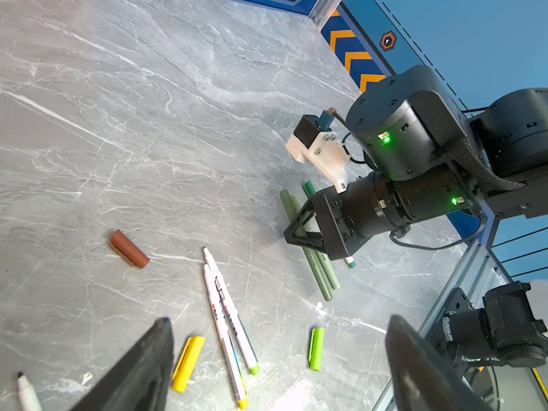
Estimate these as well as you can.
[request] Holding the lime cap near column 316, row 348 in place, would the gripper need a rightward shift to come in line with it?
[reply] yes
[request] Is the yellow cap near column 188, row 362 positioned on the right of my jaws?
[reply] no
[request] In the frame, which way do you look from the brown cap near column 128, row 248 to find the yellow cap near column 188, row 362: down or up?
[reply] down
[request] Should the robot shift its gripper right or left to make more space between the gripper and the brown cap near column 128, row 248?
[reply] right
[request] In the image, is the lime cap near column 316, row 348 down or up with respect to the brown cap near column 128, row 248?
[reply] down
